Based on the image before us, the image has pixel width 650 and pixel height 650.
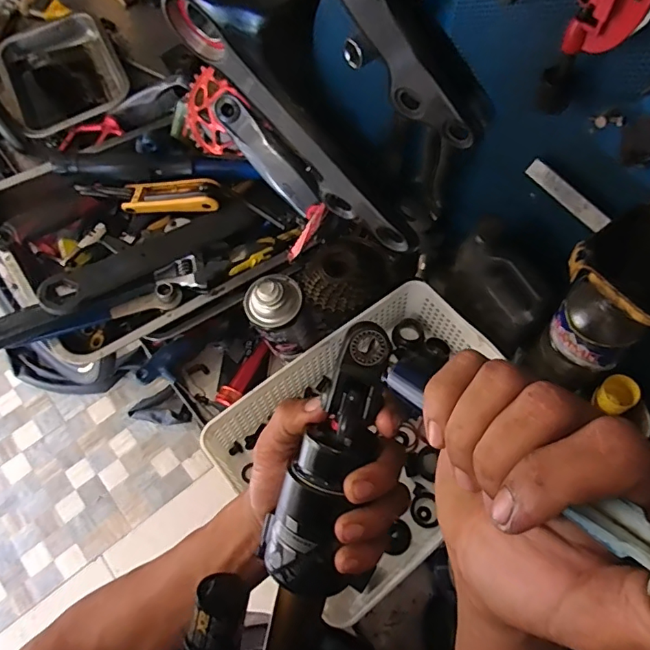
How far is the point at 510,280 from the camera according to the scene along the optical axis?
52.7 cm

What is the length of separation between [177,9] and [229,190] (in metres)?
0.47

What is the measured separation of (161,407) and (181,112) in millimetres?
1041

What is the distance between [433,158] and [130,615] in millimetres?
547

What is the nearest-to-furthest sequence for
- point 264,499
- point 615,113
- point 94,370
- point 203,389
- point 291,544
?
point 291,544 → point 264,499 → point 615,113 → point 203,389 → point 94,370

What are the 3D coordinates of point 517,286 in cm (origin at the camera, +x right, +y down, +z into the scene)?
(21.1, -4.2, 52.2)

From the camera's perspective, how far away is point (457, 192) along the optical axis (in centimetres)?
60.7

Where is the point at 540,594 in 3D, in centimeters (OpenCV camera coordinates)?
(7.3, 9.2, 15.8)

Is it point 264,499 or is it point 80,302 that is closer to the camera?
point 264,499

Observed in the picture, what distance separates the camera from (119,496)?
1439 millimetres

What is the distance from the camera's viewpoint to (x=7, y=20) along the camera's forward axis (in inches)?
39.48

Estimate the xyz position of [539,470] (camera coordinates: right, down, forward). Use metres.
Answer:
(0.067, 0.046, 0.147)

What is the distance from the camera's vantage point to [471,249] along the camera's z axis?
55.5 centimetres

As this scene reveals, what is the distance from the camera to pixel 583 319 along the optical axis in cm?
44.6

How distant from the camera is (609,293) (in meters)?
0.36

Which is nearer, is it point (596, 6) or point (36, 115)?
point (596, 6)

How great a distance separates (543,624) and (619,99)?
0.38m

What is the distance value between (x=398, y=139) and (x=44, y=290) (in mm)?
460

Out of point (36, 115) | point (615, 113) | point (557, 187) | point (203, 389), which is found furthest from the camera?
point (36, 115)

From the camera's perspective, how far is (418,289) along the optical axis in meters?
0.62

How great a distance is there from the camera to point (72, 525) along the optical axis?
4.625ft

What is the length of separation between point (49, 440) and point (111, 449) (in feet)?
0.60

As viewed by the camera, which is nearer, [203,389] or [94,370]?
[203,389]
